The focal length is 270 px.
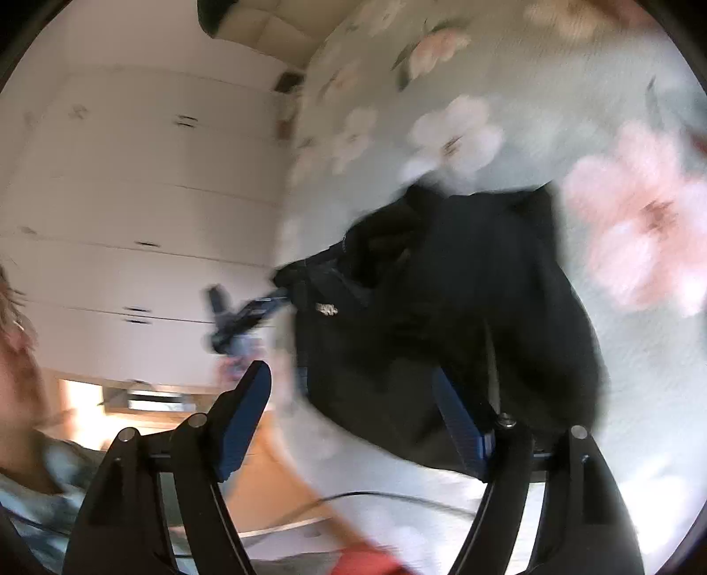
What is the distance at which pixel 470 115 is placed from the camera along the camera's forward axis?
312mm

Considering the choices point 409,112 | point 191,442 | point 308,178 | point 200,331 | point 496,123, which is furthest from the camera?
point 200,331

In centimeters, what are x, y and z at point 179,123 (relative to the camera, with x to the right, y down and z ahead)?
(-114.4, -115.6, 124.8)

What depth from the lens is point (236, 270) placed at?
141.8 cm

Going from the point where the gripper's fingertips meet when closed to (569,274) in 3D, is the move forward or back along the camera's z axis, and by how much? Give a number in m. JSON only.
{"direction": "forward", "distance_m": 0.085}

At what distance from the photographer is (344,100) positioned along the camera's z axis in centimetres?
64.3

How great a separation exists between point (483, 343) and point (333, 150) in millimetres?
619

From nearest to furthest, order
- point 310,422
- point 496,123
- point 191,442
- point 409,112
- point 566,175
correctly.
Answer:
point 191,442
point 566,175
point 496,123
point 409,112
point 310,422

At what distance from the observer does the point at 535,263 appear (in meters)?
0.20

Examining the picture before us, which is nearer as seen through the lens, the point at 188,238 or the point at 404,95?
the point at 404,95

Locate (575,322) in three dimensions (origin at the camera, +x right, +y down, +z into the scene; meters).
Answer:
(0.195, 0.023, 0.171)

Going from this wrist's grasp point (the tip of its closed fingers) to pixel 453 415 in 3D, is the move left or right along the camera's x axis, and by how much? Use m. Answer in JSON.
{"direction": "right", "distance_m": 0.038}

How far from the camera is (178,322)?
1.20 metres

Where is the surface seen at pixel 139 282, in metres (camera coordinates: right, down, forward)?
(-1.108, -0.066, 1.094)

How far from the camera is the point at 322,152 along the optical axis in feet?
2.29

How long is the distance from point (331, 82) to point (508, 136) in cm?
80.6

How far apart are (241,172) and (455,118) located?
1.50 m

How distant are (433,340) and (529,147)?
271 millimetres

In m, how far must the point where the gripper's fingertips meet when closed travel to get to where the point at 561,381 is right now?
0.19

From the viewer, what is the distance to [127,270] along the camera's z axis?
105.6 cm

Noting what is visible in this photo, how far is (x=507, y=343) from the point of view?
8.43 inches

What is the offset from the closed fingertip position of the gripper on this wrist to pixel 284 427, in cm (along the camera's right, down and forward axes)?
(-18.6, 34.1, 55.4)

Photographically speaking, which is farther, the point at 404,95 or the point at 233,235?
the point at 233,235

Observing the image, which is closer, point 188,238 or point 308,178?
point 308,178

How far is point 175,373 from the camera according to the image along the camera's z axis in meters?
1.16

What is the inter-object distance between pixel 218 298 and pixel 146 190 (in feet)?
4.39

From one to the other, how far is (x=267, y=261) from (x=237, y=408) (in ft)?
5.01
